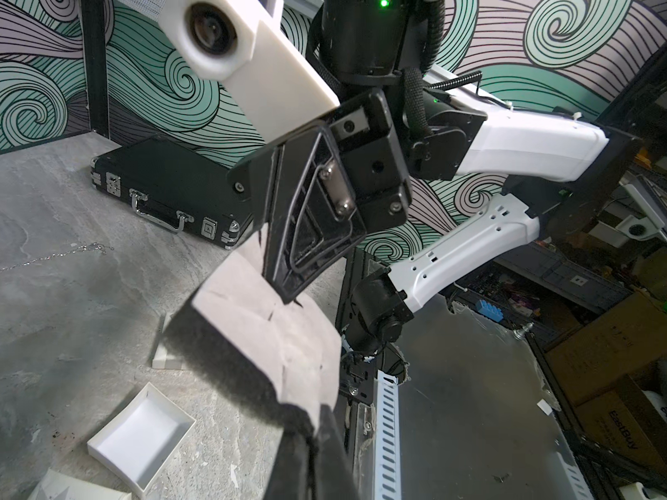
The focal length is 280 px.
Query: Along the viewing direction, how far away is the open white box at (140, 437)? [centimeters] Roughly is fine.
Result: 29 cm.
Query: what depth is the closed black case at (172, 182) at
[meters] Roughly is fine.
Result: 0.53 m.
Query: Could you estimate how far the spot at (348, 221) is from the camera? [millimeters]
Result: 151 mm.
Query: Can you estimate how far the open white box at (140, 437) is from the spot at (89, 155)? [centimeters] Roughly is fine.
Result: 58 cm.
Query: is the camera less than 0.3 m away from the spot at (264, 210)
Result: Yes.
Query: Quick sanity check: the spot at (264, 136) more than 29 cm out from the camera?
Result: No.
